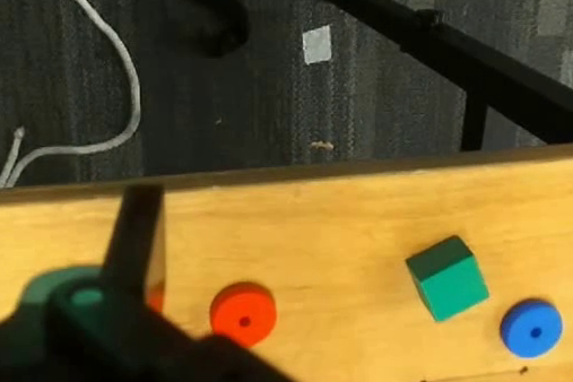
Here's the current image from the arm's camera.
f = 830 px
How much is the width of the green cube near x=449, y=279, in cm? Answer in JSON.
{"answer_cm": 3.5}
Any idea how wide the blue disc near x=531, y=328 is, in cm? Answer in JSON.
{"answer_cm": 3.8}
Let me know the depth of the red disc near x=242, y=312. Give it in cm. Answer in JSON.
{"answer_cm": 45.5}
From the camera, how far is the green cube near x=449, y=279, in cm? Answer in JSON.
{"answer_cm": 45.9}
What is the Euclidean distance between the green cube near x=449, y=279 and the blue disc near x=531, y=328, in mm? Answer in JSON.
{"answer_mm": 84}
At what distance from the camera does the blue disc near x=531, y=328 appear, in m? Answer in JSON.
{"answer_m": 0.501}
